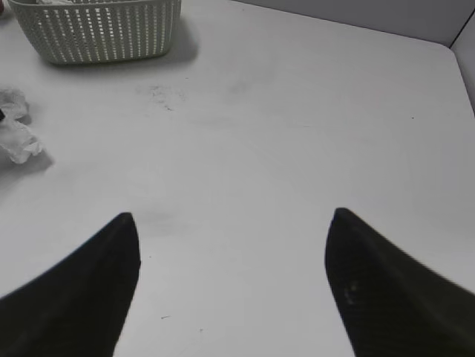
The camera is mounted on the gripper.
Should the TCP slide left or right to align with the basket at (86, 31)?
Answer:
To line up with the basket, the gripper must shift left.
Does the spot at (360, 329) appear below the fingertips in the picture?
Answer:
Yes.
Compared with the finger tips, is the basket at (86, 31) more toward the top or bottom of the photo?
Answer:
The basket at (86, 31) is closer to the top edge than the finger tips.
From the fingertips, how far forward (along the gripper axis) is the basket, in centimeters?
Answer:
The approach depth from the fingertips to the basket is about 37.1 cm.
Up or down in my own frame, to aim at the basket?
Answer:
To face the basket head-on, the arm should shift in its camera frame up.
